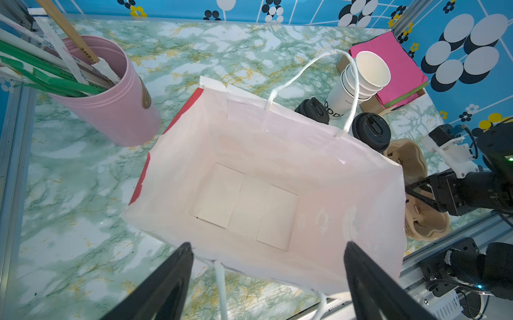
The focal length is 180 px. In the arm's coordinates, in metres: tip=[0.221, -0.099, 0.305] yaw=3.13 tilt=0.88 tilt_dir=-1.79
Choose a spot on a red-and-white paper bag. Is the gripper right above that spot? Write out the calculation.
Red-and-white paper bag: pixel (264, 180)
Spot straight below the gripper: (229, 234)
Offset right in the picture ≈ 0.068 m
Offset up in the picture ≈ 0.103 m
Picture right, in the arm's axes = (cos(yaw), sin(yaw)) = (cos(3.13), sin(3.13)) = (-1.000, 0.012)
Picture up, in the arm's axes = (-sin(yaw), cos(yaw)) = (-0.012, -1.000)
Move = offset right × picture right + offset up × picture up = 0.068 × (-1.000, 0.012) + 0.103 × (-0.012, -1.000) = (-0.069, -0.102) m
New position = tip + move = (0.221, -0.099) + (-0.069, -0.102) = (0.152, -0.201) m
Length of the move = √((-0.069)² + (-0.102)²) = 0.123 m
Lined up (within 0.02 m)? 0.123 ≥ 0.02, so no
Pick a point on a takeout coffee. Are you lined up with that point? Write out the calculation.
Takeout coffee: pixel (370, 130)
Spot straight below the gripper: (229, 234)
Offset right in the picture ≈ 0.268 m
Offset up in the picture ≈ 0.185 m
Picture right, in the arm's axes = (cos(yaw), sin(yaw)) = (cos(3.13), sin(3.13)) = (-1.000, 0.012)
Picture up, in the arm's axes = (-sin(yaw), cos(yaw)) = (-0.012, -1.000)
Move = offset right × picture right + offset up × picture up = 0.268 × (-1.000, 0.012) + 0.185 × (-0.012, -1.000) = (-0.270, -0.182) m
New position = tip + move = (0.221, -0.099) + (-0.270, -0.182) = (-0.049, -0.281) m
Length of the move = √((-0.270)² + (-0.182)²) = 0.326 m
Lined up (within 0.02 m)? 0.326 ≥ 0.02, so no
